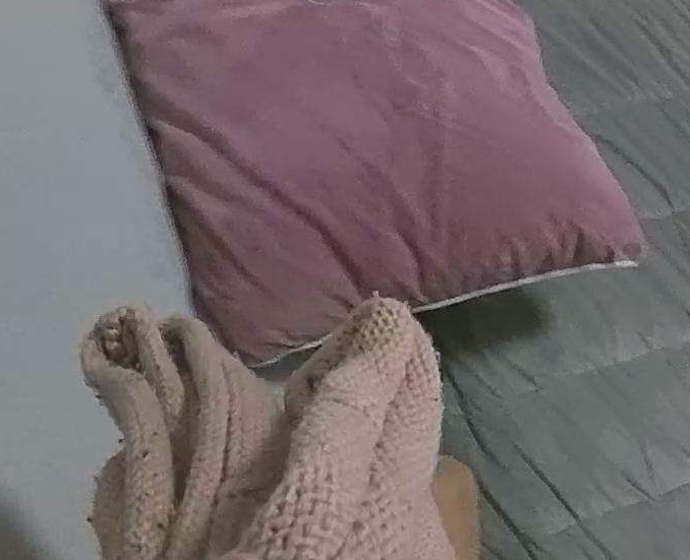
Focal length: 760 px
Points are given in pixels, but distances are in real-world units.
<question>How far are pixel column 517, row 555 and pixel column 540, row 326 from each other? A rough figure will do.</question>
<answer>0.24 metres</answer>
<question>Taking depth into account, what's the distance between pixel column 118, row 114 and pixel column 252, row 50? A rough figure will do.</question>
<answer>0.13 metres</answer>
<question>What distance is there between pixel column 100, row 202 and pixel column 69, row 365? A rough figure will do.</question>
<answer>0.15 metres</answer>
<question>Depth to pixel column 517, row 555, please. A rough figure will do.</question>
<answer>0.74 metres</answer>
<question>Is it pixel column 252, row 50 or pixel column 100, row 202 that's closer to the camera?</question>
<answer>pixel column 100, row 202</answer>
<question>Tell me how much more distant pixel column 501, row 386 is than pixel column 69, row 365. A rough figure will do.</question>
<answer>0.35 metres</answer>
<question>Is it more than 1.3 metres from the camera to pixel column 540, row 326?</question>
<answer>no</answer>
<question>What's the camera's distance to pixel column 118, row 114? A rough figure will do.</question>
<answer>0.61 metres</answer>
